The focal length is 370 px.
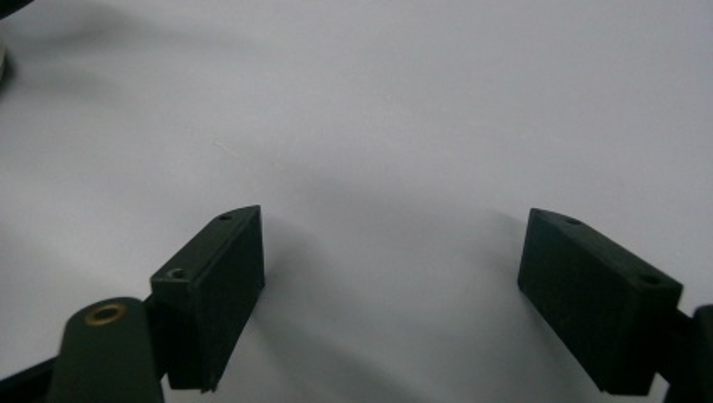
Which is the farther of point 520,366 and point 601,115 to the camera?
point 601,115

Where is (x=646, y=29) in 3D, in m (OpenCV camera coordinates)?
(0.129, -0.077, 0.162)

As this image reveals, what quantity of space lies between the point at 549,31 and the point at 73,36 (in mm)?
207

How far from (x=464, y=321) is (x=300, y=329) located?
0.144ft

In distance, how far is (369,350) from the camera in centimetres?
9.4

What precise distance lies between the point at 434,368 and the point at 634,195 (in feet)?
0.287

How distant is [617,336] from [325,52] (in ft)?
0.450

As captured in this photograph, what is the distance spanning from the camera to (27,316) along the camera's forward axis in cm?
9.8

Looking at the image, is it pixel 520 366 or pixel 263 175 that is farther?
pixel 263 175

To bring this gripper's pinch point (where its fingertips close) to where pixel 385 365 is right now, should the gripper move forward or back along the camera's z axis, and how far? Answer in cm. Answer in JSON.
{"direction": "back", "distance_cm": 2.0}

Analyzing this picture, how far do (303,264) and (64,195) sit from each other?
0.269 ft

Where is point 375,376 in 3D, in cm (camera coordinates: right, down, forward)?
(0.5, 4.4, 9.1)

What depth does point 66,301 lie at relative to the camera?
0.327 ft

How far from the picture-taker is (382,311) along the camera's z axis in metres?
0.099

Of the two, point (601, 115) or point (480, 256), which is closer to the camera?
point (480, 256)

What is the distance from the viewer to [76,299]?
0.328 feet

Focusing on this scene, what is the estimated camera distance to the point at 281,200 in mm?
116

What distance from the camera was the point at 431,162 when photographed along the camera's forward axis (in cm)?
12.4

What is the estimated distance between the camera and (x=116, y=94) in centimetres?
13.9

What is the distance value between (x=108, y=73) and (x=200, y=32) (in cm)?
4.1

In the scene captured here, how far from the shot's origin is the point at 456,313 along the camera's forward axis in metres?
0.099

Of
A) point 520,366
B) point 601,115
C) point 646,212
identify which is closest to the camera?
point 520,366

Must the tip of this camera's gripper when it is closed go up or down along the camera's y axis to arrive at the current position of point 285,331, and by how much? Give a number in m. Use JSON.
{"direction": "down", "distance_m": 0.028}

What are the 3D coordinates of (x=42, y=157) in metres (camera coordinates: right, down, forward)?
(-0.107, -0.015, 0.124)

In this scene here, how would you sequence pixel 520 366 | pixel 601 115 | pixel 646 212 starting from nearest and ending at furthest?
1. pixel 520 366
2. pixel 646 212
3. pixel 601 115

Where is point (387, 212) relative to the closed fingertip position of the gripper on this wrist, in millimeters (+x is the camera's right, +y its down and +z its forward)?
(1, -3, 2)

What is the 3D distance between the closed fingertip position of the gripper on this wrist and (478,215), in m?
0.029
